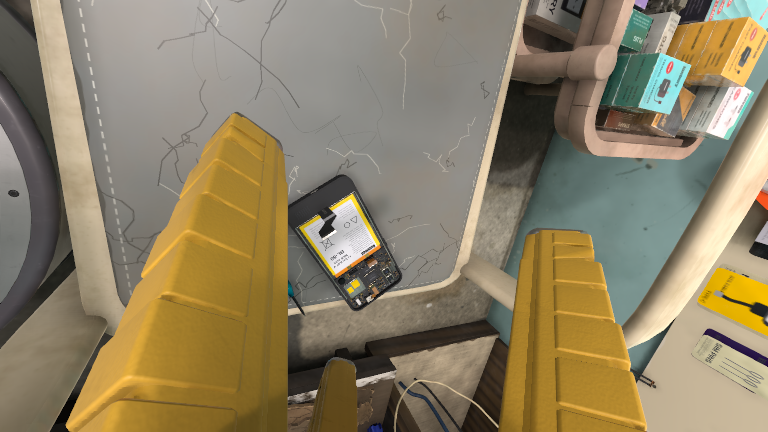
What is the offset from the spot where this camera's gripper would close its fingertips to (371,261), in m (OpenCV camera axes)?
(-0.013, 0.032, 0.222)

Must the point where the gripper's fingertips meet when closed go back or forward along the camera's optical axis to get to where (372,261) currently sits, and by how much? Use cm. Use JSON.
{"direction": "forward", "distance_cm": 22.1}

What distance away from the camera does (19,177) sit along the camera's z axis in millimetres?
340

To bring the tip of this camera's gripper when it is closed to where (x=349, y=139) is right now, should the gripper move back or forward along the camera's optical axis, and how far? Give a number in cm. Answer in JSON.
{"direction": "forward", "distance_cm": 16.8}

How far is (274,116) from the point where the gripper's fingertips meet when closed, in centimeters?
19.3

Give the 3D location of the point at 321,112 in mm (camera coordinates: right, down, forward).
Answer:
(-57, -95, 281)

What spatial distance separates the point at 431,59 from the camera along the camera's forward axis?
307mm

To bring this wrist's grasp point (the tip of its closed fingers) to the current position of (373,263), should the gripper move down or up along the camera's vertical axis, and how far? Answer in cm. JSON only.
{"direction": "down", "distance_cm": 3.4}

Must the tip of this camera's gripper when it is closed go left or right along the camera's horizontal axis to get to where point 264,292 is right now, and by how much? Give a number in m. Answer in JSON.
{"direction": "left", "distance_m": 0.023}

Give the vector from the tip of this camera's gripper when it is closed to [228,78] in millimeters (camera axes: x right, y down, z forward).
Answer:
(-121, -129, 107)

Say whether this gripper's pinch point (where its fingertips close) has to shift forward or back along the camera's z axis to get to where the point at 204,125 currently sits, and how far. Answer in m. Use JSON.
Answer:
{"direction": "forward", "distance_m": 0.112}

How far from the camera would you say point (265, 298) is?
0.061 metres

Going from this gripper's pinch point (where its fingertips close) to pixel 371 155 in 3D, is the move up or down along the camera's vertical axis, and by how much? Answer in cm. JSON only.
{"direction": "up", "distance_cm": 8.3}

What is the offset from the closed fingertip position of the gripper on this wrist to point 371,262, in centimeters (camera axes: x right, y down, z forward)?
(-1.3, 3.3, 22.0)

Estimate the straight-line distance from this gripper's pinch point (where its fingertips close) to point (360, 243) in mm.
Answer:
212

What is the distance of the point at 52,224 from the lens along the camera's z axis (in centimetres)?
37.0

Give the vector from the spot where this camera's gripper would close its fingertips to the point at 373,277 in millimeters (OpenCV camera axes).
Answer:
(-12, 54, 240)
